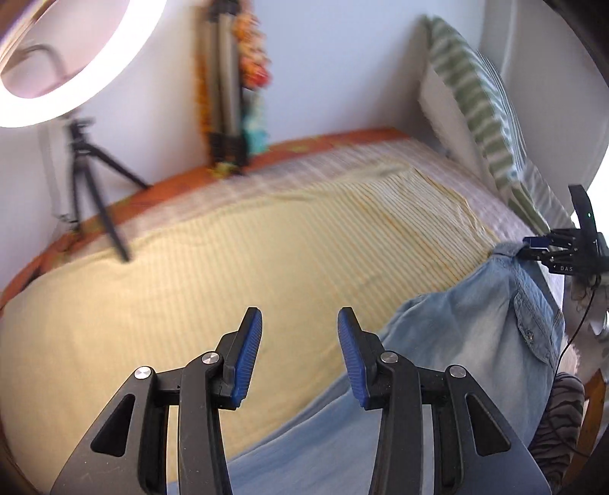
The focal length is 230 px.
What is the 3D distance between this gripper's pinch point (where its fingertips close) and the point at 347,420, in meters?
0.113

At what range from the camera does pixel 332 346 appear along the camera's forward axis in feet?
0.650

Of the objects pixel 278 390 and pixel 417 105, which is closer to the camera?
pixel 278 390

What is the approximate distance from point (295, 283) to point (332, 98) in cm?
42.2

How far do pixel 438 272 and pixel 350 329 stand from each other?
0.219 metres

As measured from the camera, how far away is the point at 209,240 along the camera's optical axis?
0.882 feet

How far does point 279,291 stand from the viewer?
0.760 feet

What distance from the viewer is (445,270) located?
10.01 inches

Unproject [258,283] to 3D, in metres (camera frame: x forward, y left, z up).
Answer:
(0.236, 0.044, -0.034)

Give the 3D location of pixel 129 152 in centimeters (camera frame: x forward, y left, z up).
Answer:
(28.8, 28.5, 16.2)

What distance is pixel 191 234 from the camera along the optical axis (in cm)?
27.3

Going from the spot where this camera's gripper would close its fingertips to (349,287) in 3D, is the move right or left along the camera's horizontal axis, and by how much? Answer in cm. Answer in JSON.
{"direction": "right", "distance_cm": 5.0}

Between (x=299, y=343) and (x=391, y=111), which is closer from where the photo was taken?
(x=299, y=343)

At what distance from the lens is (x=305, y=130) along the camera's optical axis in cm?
46.2

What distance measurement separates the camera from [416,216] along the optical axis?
0.313 meters

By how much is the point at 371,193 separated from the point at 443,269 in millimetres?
155

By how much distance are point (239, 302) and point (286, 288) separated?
0.049m

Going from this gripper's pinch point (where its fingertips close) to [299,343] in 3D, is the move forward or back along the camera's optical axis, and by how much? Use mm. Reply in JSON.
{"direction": "forward", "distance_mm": 68}

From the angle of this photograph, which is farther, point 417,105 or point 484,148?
point 417,105

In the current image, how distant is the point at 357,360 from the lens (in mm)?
74

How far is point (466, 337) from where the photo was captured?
186 mm

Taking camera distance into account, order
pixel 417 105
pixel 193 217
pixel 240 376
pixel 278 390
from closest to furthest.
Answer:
1. pixel 240 376
2. pixel 278 390
3. pixel 193 217
4. pixel 417 105

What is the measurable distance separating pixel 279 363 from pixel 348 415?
0.250ft

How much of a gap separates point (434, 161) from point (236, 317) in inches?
20.39

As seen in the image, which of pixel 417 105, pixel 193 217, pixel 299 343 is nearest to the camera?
pixel 299 343

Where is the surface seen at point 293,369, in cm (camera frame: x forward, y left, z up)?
(18.3, 0.7, -10.3)

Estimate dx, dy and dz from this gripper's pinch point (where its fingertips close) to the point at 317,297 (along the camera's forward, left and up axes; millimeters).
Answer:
(98, -16, -13)
